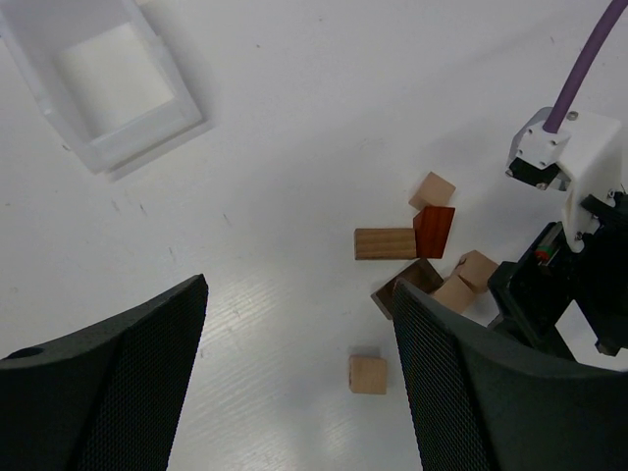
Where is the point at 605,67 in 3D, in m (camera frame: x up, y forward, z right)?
(0.201, 0.446, 0.344)

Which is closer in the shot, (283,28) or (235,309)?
(235,309)

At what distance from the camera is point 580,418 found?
0.048m

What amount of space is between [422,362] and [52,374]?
0.287 feet

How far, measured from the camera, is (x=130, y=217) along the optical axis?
391mm

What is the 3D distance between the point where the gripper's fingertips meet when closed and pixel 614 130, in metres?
0.191

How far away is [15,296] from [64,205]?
0.099 metres

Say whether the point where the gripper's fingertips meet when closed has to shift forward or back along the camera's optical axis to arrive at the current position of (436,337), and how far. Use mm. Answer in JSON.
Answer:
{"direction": "back", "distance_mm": 54}

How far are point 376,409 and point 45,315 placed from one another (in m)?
0.329

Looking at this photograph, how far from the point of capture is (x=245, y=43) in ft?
1.445

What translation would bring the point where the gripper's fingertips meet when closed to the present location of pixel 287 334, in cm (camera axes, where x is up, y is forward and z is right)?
(-7.5, 22.0, -1.9)

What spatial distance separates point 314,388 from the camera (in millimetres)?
359

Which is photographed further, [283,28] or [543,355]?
[283,28]

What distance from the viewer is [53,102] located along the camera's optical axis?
338 mm

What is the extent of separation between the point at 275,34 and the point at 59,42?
241 millimetres

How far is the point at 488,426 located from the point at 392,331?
315 millimetres

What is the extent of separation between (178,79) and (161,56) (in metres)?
0.024

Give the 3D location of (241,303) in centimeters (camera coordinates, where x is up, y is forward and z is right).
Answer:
(-6.4, 37.5, -6.9)

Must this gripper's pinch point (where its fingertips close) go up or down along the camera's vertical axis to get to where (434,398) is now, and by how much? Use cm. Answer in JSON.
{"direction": "down", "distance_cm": 2.3}

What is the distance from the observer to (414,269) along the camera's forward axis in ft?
1.206

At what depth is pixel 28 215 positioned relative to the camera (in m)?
0.389

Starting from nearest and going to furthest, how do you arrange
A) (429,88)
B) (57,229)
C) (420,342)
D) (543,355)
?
(543,355), (420,342), (57,229), (429,88)

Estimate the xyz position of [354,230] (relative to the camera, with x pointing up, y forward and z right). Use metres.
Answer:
(0.008, 0.394, 0.043)

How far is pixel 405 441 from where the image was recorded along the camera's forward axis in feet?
1.152

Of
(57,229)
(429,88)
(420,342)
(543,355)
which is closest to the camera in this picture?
(543,355)

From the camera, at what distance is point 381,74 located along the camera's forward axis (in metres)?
0.437

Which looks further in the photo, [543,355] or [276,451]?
[276,451]
